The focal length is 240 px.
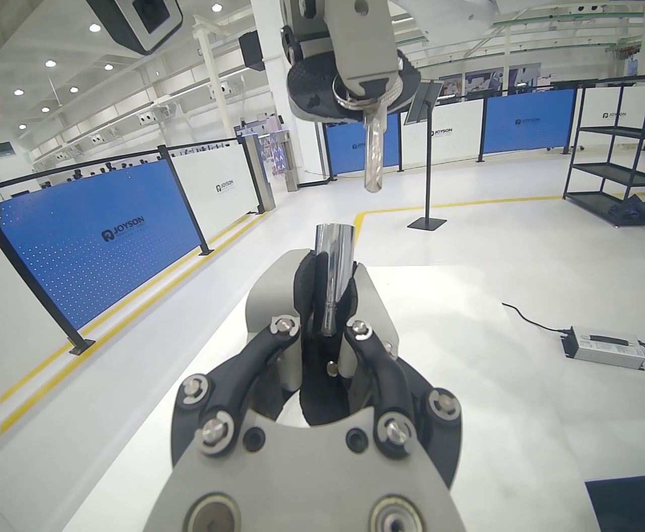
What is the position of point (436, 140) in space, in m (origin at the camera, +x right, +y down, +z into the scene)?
(2.366, -2.409, 4.367)

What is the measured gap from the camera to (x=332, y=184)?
4.92 m

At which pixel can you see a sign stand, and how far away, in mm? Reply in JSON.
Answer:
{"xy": [427, 222], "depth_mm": 2343}

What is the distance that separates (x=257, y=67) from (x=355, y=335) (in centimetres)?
585.0

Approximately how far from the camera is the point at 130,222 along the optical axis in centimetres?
202.9

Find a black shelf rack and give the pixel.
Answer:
(613, 166)

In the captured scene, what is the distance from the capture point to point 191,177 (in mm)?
2663

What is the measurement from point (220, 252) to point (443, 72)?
20.055ft

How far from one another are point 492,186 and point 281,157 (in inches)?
142.19

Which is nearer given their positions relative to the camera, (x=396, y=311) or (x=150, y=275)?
(x=396, y=311)

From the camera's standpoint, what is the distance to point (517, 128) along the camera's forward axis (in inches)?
154.59

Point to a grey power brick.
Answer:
[606,347]

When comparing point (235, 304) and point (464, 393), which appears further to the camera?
point (235, 304)

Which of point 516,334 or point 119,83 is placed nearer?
point 516,334

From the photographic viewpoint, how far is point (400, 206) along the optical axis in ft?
9.73

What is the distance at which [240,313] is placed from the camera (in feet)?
1.98

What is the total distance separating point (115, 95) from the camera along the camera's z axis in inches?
198.21

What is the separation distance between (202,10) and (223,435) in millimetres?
7131

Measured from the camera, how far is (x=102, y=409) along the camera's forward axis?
1.16 metres

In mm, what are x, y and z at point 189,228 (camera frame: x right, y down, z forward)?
(-1322, -459, 2652)
